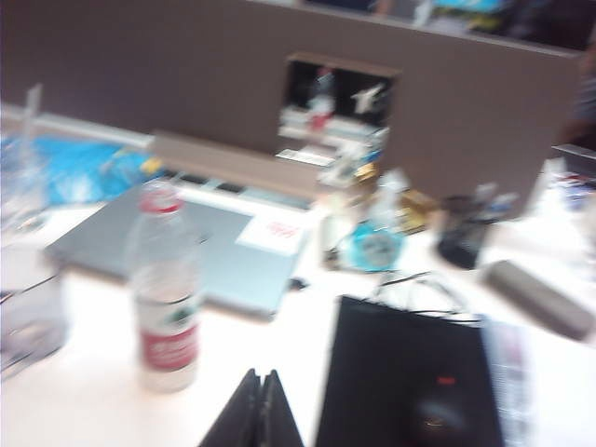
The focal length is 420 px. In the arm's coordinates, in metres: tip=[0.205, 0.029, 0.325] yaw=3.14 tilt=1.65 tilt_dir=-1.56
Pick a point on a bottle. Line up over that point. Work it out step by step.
Bottle: at (166, 288)
Where the gripper would land: below the picture
Error right in the picture ≈ -0.090 m
Error up in the picture ≈ 0.230 m
Picture right, in the arm's axes = (cos(yaw), sin(yaw)) = (cos(3.14), sin(3.14)) = (-1.000, 0.002)
Picture up, in the arm's axes = (-sin(yaw), cos(yaw)) = (-0.002, -1.000)
Move = error right × picture right + error up × picture up = -0.090 × (-1.000, 0.002) + 0.230 × (-0.002, -1.000) = (0.090, -0.230) m
Target = tip + move = (0.205, 0.029) + (0.090, -0.230) = (0.295, -0.201) m
Distance to move = √(0.090² + (-0.230)²) = 0.247 m
Lined up before the move (within 0.02 m)? 0.247 ≥ 0.02, so no
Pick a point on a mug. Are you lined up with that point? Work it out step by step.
Mug: at (29, 312)
Where the gripper would land: below the picture
Error right in the picture ≈ -0.237 m
Error up in the picture ≈ 0.266 m
Picture right, in the arm's axes = (cos(yaw), sin(yaw)) = (cos(3.14), sin(3.14)) = (-1.000, 0.002)
Picture up, in the arm's axes = (-sin(yaw), cos(yaw)) = (-0.002, -1.000)
Move = error right × picture right + error up × picture up = -0.237 × (-1.000, 0.002) + 0.266 × (-0.002, -1.000) = (0.236, -0.266) m
Target = tip + move = (0.205, 0.029) + (0.236, -0.266) = (0.441, -0.237) m
Distance to move = √(0.236² + (-0.266)²) = 0.356 m
Lined up (within 0.02 m)? 0.356 ≥ 0.02, so no
